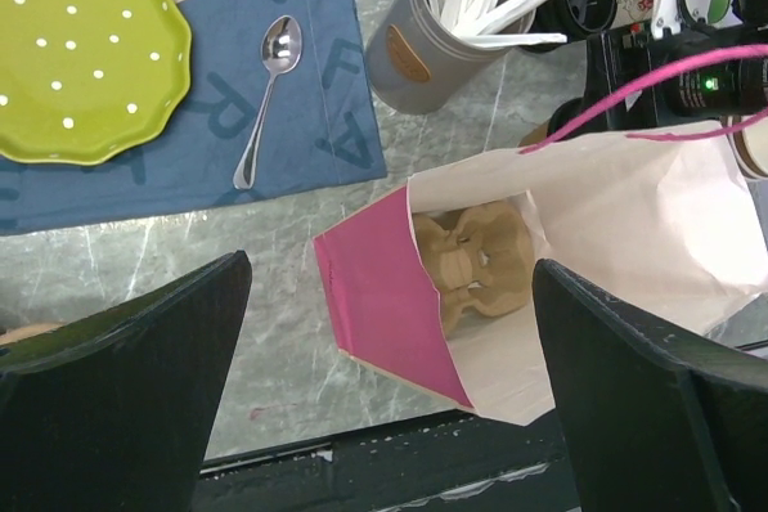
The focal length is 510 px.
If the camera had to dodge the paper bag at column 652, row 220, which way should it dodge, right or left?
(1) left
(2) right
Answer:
1
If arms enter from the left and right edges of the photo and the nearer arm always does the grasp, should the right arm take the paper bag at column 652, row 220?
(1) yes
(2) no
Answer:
1
